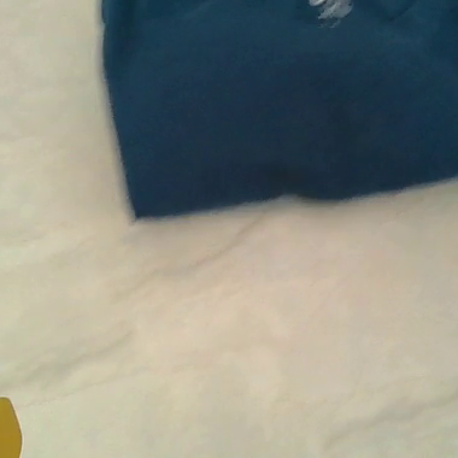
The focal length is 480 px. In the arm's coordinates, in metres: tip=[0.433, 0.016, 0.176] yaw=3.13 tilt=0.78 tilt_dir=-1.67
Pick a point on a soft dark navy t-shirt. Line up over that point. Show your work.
Soft dark navy t-shirt: at (307, 74)
Going straight down, the gripper lands at: (226, 405)
Offset right in the picture ≈ 0.041 m
Offset up in the picture ≈ 0.163 m
Picture right, in the arm's axes = (cos(yaw), sin(yaw)) = (cos(3.13), sin(3.13)) = (-1.000, 0.012)
Picture up, in the arm's axes = (-sin(yaw), cos(yaw)) = (-0.012, -1.000)
Move = offset right · picture right + offset up · picture up = 0.041 · (-1.000, 0.012) + 0.163 · (-0.012, -1.000) = (-0.043, -0.163) m
Goal = tip + move = (0.433, 0.016) + (-0.043, -0.163) = (0.390, -0.147) m
Distance to move = √((-0.043)² + (-0.163)²) = 0.169 m
Lined up before the move (within 0.02 m)? 0.169 ≥ 0.02, so no
